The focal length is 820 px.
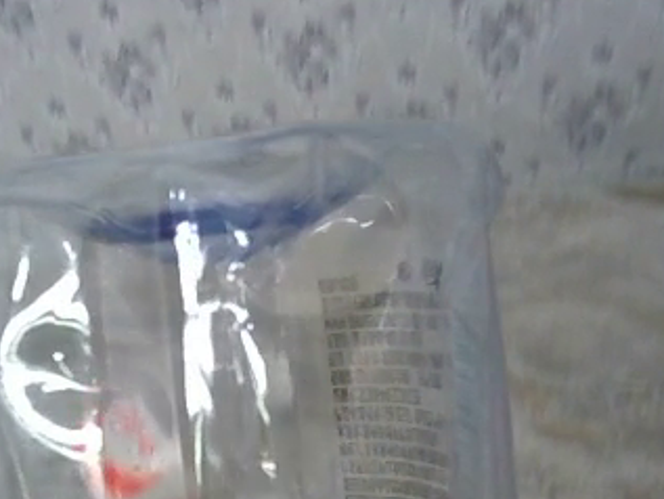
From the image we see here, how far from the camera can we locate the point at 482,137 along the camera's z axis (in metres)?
0.564

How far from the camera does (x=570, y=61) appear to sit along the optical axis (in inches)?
20.64

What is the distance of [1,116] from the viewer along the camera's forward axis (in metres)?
0.553

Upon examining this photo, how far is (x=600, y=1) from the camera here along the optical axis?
49.5 centimetres

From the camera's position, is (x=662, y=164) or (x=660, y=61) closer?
(x=660, y=61)

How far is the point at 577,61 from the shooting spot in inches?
20.64

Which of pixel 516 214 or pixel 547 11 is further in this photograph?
pixel 516 214

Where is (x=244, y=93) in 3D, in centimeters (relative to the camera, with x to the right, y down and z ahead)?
(-5.8, -10.0, 53.9)

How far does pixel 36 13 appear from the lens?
498 millimetres

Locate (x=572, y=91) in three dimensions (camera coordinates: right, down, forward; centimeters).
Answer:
(14.9, -9.7, 53.9)

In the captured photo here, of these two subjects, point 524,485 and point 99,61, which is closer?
point 524,485

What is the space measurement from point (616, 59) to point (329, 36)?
17.4 centimetres

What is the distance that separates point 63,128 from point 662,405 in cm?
41.3

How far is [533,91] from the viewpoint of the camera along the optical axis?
1.768ft

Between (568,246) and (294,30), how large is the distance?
21.4 centimetres

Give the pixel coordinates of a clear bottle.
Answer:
[193, 464]

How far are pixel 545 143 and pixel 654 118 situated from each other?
0.221 feet

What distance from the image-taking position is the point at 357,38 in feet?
1.681
